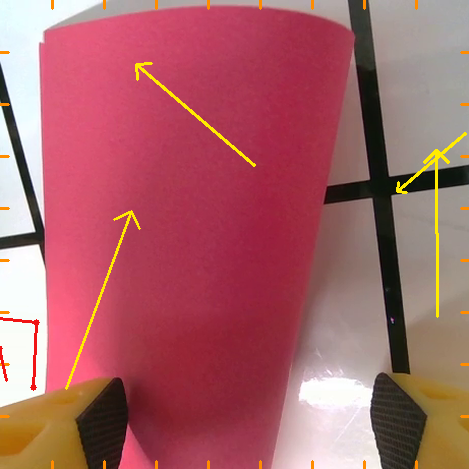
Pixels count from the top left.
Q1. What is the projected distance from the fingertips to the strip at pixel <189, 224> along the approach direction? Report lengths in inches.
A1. 0.7

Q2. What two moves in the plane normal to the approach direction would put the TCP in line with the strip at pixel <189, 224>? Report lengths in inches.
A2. left: 0.5 and up: 1.4

